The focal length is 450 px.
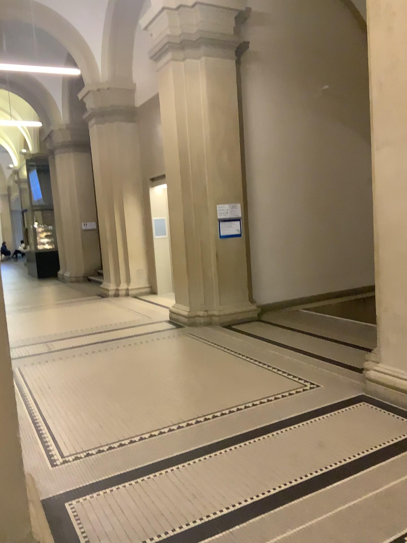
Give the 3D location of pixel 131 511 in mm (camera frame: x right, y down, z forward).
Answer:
(-384, 1325, 2439)

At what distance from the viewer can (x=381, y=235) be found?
146 inches

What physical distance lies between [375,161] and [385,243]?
68cm

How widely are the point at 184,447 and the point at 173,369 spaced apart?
1602 mm

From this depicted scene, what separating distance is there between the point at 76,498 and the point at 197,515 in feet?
2.43

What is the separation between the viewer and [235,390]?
13.5ft

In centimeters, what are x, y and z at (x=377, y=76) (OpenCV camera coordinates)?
(138, -149, 357)

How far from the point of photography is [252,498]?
2496 millimetres

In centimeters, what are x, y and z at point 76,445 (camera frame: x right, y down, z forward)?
(-90, 129, 324)

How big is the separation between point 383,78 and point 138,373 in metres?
3.50

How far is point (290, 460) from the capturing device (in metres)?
2.86

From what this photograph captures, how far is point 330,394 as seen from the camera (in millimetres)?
3869

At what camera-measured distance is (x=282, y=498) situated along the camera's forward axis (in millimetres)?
2482

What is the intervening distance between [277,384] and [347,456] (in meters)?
1.36

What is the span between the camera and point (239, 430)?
333 cm

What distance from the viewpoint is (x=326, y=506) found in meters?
2.39

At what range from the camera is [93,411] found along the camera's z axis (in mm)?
3826
